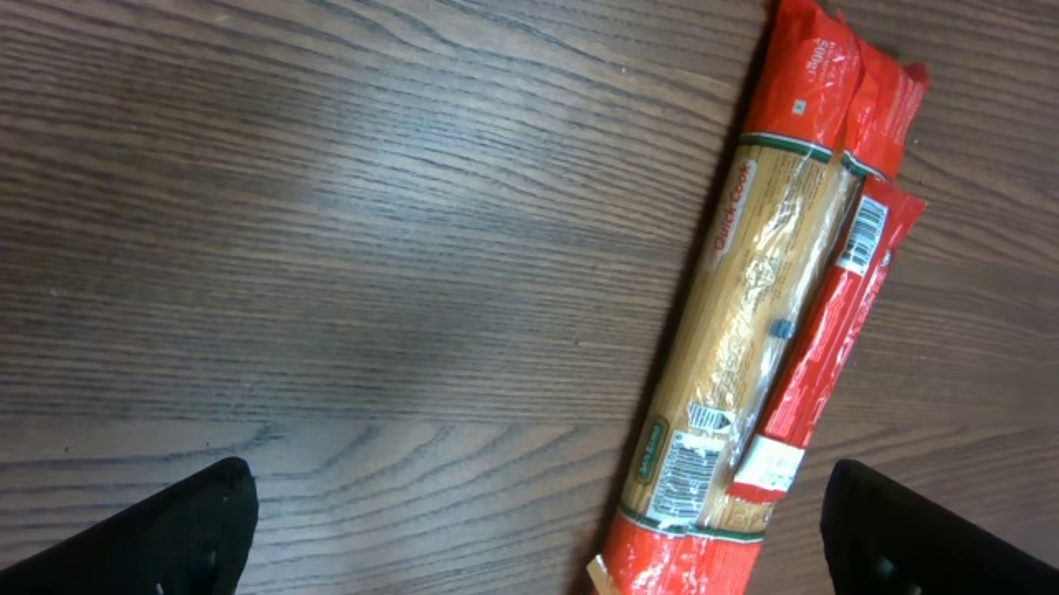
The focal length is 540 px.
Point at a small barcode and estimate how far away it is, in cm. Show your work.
Location: (866, 230)
Edge pixels: (851, 269), (877, 201)
Apparent size = sqrt((877 - 851)**2 + (269 - 201)**2) = 73 px
Actual size ~ 3.2 cm
Depth = focal length * actual size / apparent size = 540 * 3.2 / 73 = 23.7 cm
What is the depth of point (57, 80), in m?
0.158
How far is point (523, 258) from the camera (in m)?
0.224
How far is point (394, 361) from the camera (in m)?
0.214
